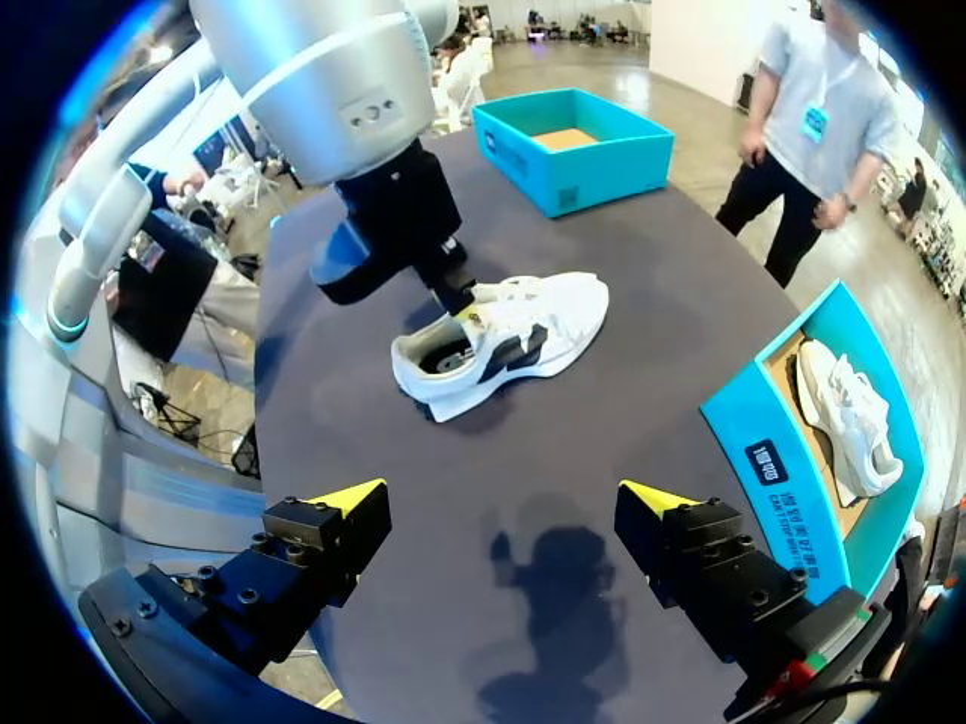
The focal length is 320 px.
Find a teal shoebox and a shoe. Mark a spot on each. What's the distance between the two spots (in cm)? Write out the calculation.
Teal shoebox: at (622, 162), depth ≈ 46.2 cm
Shoe: at (529, 328), depth ≈ 35.0 cm
Offset in the image plane ≈ 38.6 cm
Depth offset = 46.2 − 35.0 = 11.2 cm
Total distance = √(offset in the image plane² + depth offset²) = √(38.6² + 11.2²) = 40.2 cm
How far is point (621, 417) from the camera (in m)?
0.372
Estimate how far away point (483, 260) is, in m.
0.508
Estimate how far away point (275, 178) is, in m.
2.985
